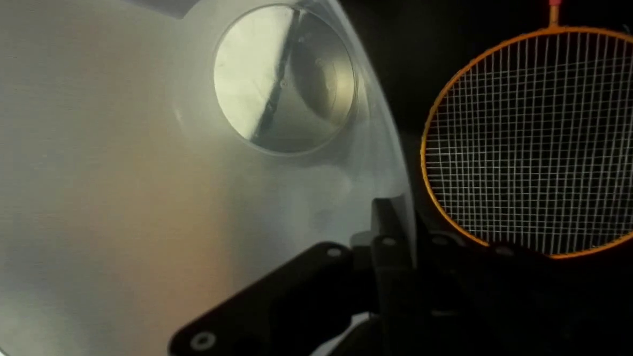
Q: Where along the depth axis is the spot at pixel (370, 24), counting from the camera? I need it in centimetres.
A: 49.3 centimetres.
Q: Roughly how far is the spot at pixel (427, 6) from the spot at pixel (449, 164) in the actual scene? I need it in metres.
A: 0.201 metres.
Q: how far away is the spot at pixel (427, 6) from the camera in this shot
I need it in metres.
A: 0.463 metres.
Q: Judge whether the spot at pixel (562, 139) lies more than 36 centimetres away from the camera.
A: Yes.
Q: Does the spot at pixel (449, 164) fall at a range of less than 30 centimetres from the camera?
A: No.
